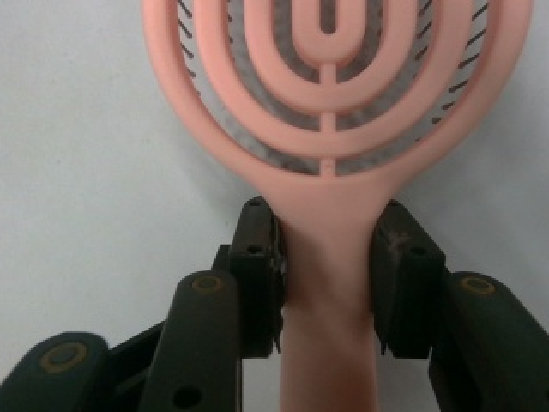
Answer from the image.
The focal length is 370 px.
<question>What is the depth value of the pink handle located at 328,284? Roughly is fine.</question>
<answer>0.07 metres.</answer>
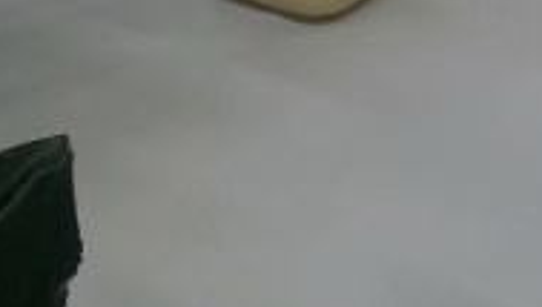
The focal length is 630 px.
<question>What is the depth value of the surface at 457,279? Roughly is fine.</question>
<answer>0.18 metres.</answer>
